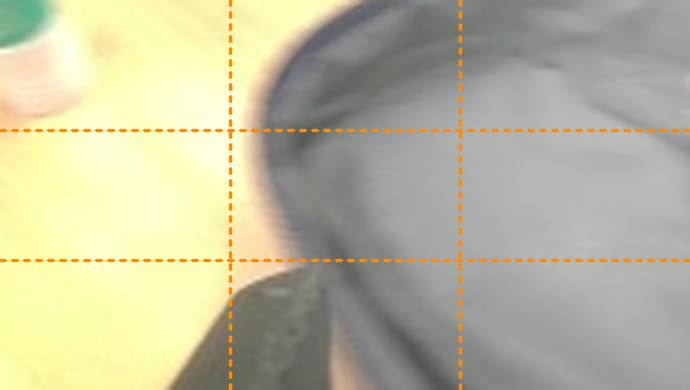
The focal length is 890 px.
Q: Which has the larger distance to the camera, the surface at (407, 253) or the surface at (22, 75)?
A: the surface at (22, 75)
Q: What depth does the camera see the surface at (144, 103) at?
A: about 265 millimeters
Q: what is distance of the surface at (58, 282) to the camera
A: about 228 millimeters
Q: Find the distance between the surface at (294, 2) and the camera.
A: about 286 millimeters
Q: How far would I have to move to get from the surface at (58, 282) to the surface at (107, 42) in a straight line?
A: about 88 millimeters
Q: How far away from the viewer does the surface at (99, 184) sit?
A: about 248 millimeters
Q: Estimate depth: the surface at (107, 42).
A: about 285 millimeters
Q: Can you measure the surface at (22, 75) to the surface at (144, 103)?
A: about 32 millimeters
